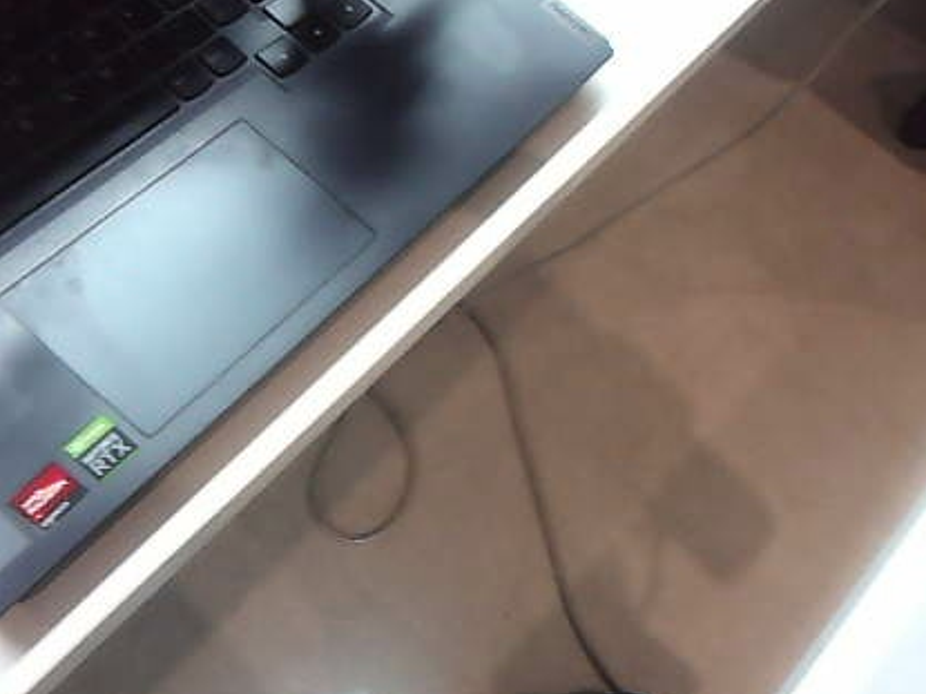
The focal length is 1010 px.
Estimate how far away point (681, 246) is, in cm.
137.4
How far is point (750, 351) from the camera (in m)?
1.33
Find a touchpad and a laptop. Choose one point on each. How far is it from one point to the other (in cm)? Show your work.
Touchpad: at (172, 288), depth ≈ 37.9 cm
Laptop: at (92, 128), depth ≈ 40.1 cm
Gap in the image plane ≈ 7.5 cm
Depth gap = 40.1 - 37.9 = 2.2 cm
Distance = √(gap in the image plane² + depth gap²) = √(7.5² + 2.2²) = 7.8 cm
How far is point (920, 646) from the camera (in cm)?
39.7
